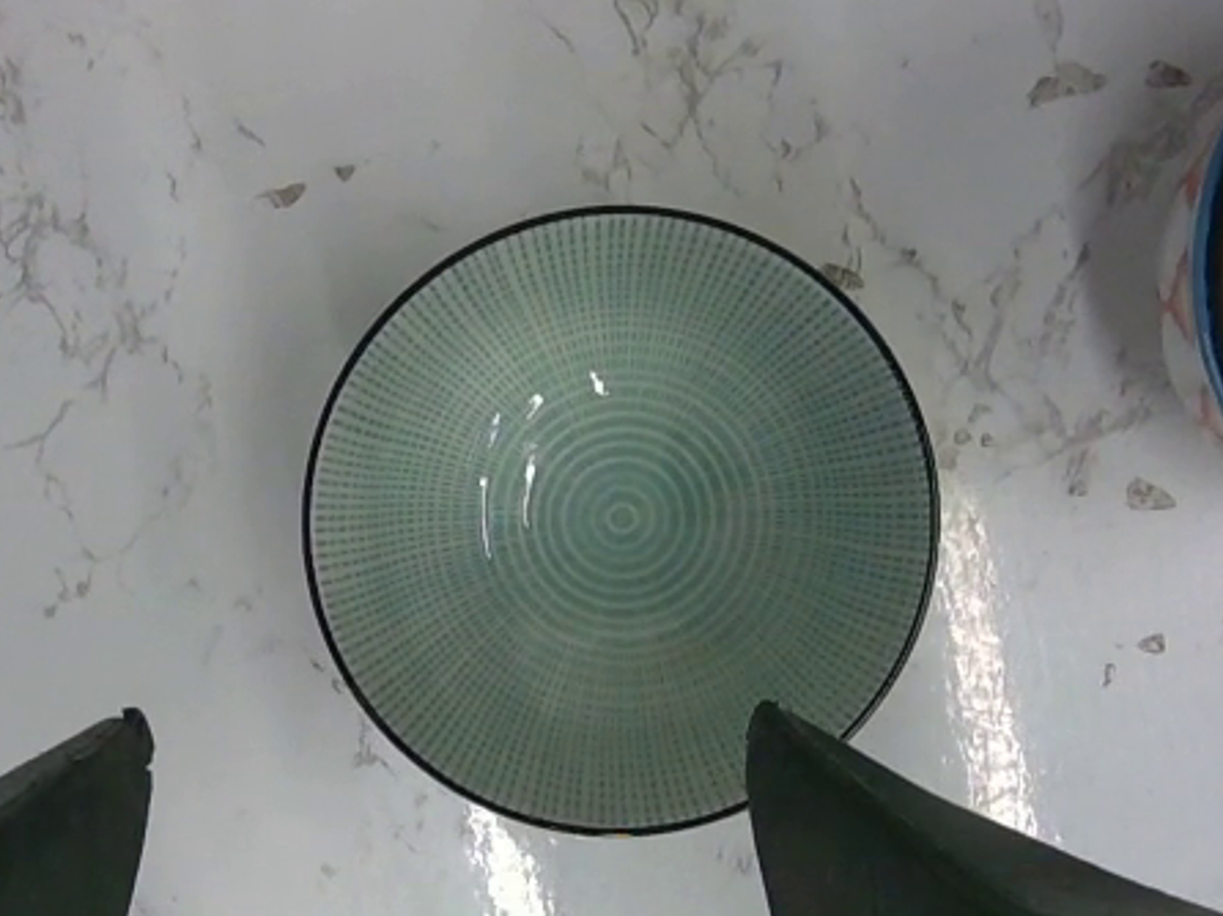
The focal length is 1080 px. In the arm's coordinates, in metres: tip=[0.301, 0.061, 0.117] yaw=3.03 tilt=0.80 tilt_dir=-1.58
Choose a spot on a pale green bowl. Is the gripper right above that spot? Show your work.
Pale green bowl: pixel (621, 516)
Where the gripper would land: (491, 659)
Error right in the image: about 0.027 m
Error up in the image: about 0.029 m
Image right, in the arm's axes = (cos(yaw), sin(yaw)) = (cos(3.03), sin(3.03)) = (-0.994, 0.111)
Image up, in the arm's axes = (-sin(yaw), cos(yaw)) = (-0.111, -0.994)
Move = error right * image right + error up * image up = 0.027 * (-0.994, 0.111) + 0.029 * (-0.111, -0.994) = (-0.030, -0.026) m
Goal = tip + move = (0.301, 0.061) + (-0.030, -0.026) = (0.271, 0.035) m
Distance to move = sqrt((-0.030)^2 + (-0.026)^2) = 0.040 m
Lined up (within 0.02 m)? 0.040 >= 0.02, so no
